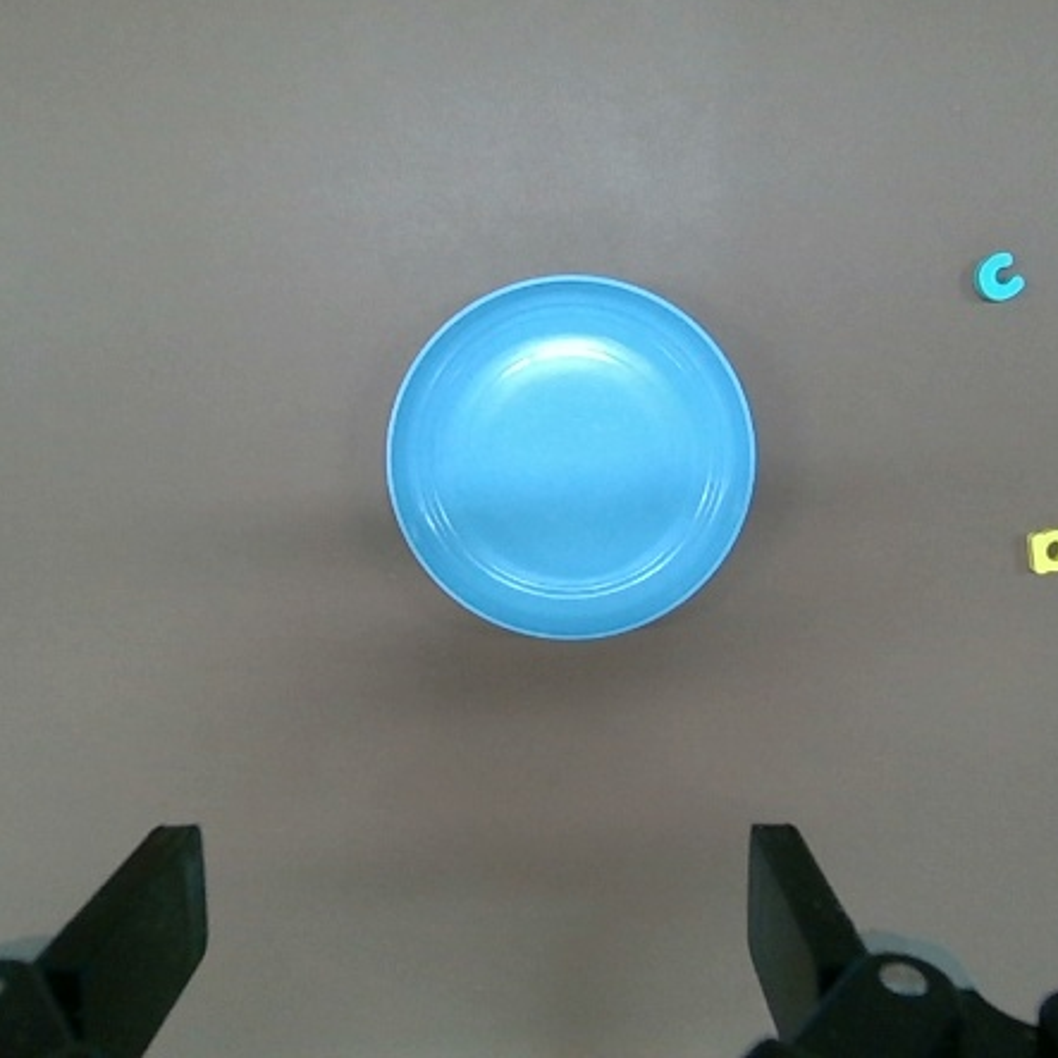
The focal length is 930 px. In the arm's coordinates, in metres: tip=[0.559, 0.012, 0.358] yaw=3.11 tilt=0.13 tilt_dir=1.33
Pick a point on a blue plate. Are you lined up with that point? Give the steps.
Blue plate: pixel (569, 457)
Going straight down, the gripper lands at: (536, 469)
Offset right in the image ≈ 0.018 m
Offset up in the image ≈ 0.007 m
Image right, in the arm's axes = (cos(yaw), sin(yaw)) = (cos(3.11), sin(3.11)) = (-1.000, 0.032)
Image up, in the arm's axes = (-sin(yaw), cos(yaw)) = (-0.032, -1.000)
Move = offset right × image right + offset up × image up = 0.018 × (-1.000, 0.032) + 0.007 × (-0.032, -1.000) = (-0.018, -0.006) m
Target = tip + move = (0.559, 0.012) + (-0.018, -0.006) = (0.541, 0.006) m
Distance to move = √((-0.018)² + (-0.006)²) = 0.019 m
Lined up (within 0.02 m)? 0.019 < 0.02, so yes
